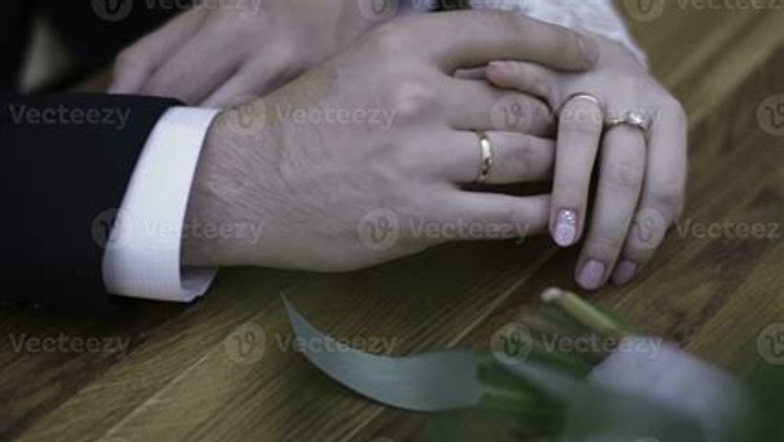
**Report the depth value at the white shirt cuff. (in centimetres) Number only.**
87.6

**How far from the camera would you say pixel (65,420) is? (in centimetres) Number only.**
83.3

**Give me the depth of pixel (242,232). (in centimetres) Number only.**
88.6

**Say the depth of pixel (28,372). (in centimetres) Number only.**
86.2

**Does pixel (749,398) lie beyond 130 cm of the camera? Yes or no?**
No

